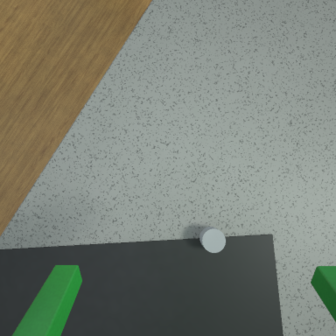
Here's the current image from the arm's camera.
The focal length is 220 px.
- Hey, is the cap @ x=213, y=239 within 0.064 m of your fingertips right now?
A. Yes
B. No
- B
